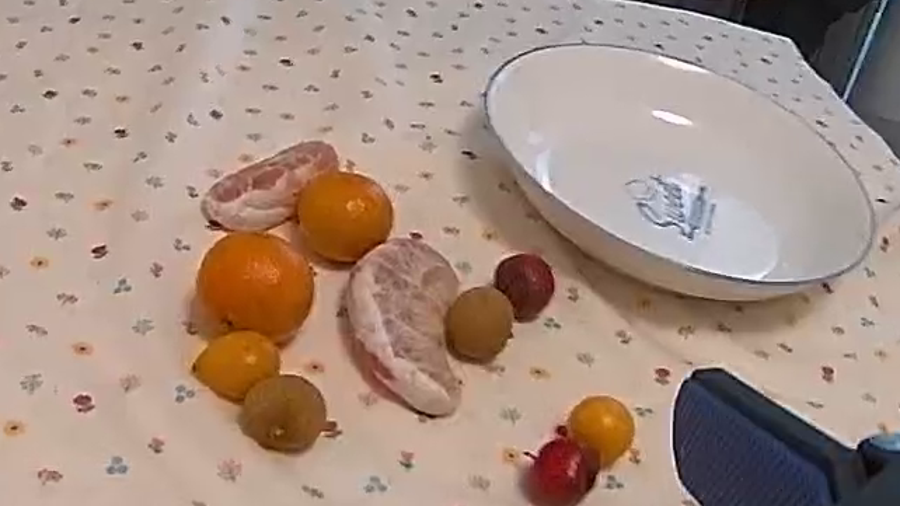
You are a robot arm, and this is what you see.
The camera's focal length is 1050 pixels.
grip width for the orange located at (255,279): 4.2 cm.
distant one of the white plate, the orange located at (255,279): The white plate.
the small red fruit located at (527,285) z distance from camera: 41.6 cm.
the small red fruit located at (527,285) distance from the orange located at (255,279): 11.7 cm.
